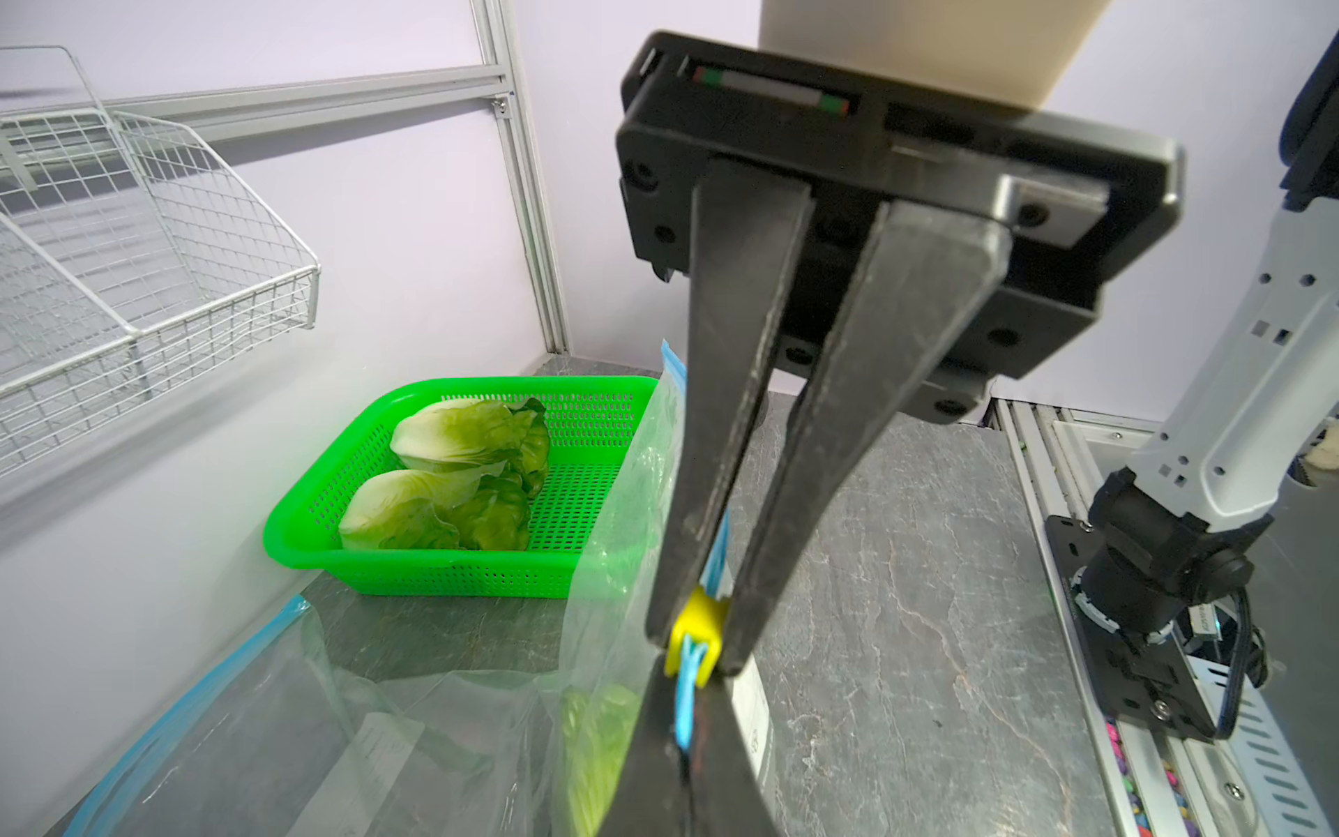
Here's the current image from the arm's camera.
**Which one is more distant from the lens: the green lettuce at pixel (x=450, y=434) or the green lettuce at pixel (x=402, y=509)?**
Comparing the green lettuce at pixel (x=450, y=434) with the green lettuce at pixel (x=402, y=509), the object at greater depth is the green lettuce at pixel (x=450, y=434).

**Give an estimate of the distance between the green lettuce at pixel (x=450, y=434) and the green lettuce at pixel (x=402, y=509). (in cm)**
Measured in 3D, the distance from the green lettuce at pixel (x=450, y=434) to the green lettuce at pixel (x=402, y=509) is 10.0 centimetres.

